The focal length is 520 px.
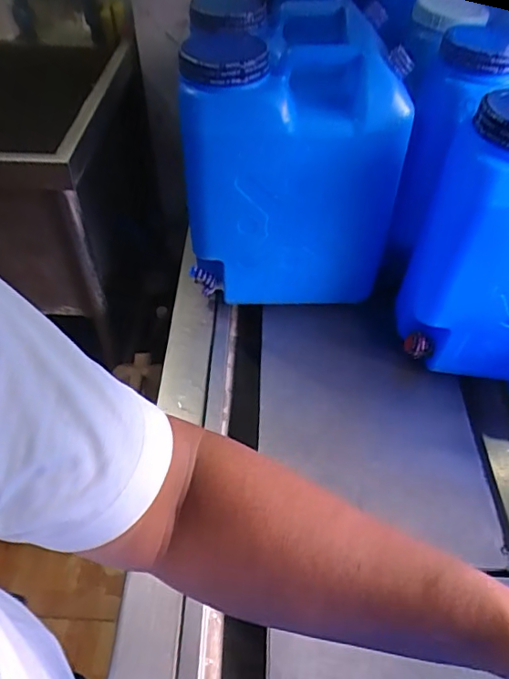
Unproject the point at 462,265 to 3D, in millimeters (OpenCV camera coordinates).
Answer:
(289, -103, 715)

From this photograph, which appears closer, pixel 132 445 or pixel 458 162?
pixel 132 445

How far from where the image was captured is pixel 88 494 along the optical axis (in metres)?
0.249

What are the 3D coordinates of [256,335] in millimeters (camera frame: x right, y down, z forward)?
(4, -8, 964)

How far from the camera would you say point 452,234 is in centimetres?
70.6

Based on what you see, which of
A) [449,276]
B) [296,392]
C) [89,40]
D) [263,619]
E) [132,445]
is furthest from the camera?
[89,40]

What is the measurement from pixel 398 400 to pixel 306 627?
1.956 feet

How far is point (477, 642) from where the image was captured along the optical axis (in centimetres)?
25.7

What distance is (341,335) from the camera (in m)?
0.920

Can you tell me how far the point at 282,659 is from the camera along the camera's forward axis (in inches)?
23.71

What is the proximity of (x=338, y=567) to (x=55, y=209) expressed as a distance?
87.2 cm

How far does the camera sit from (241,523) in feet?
0.960

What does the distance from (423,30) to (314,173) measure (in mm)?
409

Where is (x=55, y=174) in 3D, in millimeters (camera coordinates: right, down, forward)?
(-347, -287, 899)

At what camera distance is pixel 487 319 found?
76.2 cm

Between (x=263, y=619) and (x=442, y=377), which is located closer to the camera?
(x=263, y=619)

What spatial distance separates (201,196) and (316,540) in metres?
0.613

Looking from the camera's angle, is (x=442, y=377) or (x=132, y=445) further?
(x=442, y=377)

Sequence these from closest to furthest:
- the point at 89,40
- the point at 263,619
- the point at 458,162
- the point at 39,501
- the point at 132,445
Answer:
the point at 39,501, the point at 132,445, the point at 263,619, the point at 458,162, the point at 89,40

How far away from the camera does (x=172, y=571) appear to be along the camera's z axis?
30.8cm

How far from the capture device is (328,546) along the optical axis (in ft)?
0.941

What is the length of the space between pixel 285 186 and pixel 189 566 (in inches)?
22.71

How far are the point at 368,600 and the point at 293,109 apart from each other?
25.14 inches
